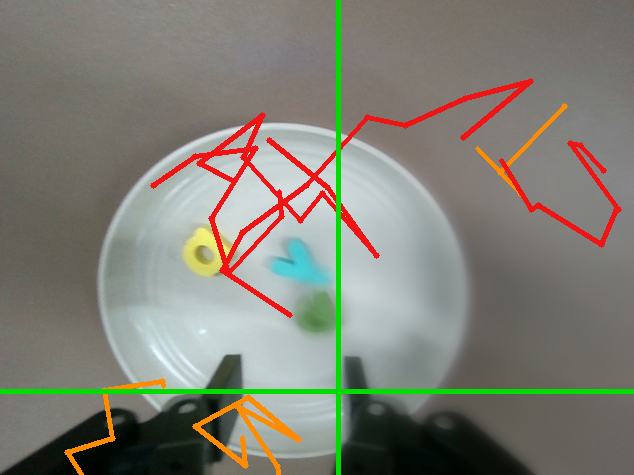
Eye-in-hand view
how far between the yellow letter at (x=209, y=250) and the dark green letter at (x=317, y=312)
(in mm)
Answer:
73
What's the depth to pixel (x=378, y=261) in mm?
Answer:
220
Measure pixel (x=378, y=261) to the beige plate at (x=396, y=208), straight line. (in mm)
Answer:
34
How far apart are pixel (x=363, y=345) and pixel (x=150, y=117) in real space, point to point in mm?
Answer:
179
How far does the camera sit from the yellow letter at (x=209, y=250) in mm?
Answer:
220
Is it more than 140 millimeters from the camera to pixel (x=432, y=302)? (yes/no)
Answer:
Yes
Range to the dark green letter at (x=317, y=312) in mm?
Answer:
229
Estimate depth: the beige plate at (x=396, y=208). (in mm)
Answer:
203
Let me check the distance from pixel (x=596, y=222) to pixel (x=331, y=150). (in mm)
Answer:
158
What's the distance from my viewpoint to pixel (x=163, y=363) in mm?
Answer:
234
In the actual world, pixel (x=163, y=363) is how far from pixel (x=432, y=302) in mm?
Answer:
165
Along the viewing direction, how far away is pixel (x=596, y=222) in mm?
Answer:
216
